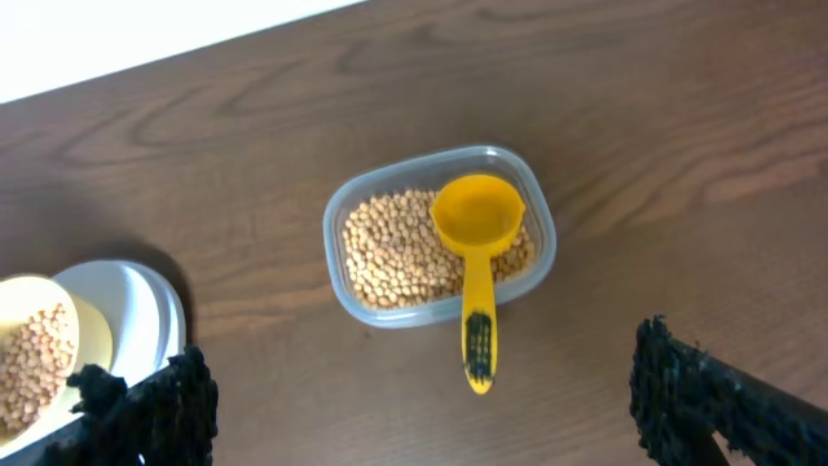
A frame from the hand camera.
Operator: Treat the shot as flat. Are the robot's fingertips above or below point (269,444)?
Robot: Above
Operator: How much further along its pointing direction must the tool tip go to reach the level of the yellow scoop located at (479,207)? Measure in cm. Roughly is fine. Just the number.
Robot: 23
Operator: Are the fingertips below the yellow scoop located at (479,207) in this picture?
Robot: Yes
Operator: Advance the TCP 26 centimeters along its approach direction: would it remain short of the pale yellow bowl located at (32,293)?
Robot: No
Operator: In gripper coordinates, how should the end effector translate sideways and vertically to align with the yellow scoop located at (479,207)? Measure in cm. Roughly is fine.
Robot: right 5, down 5
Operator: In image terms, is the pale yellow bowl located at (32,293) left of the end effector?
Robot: Yes
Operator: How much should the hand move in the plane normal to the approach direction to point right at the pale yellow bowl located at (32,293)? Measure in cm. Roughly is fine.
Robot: left 29, down 11
